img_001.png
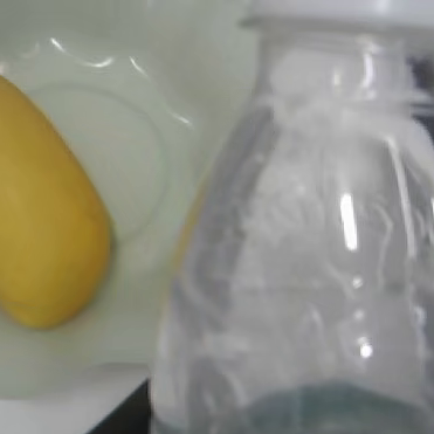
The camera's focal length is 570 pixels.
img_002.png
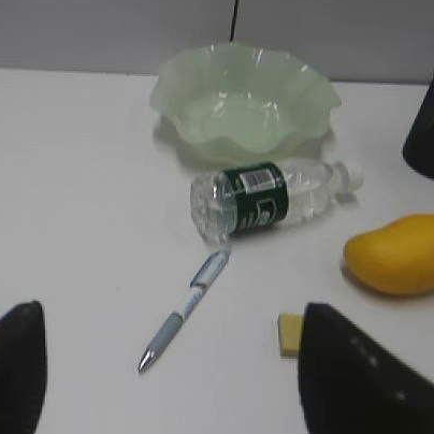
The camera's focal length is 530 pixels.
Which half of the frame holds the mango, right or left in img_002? right
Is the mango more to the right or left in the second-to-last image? left
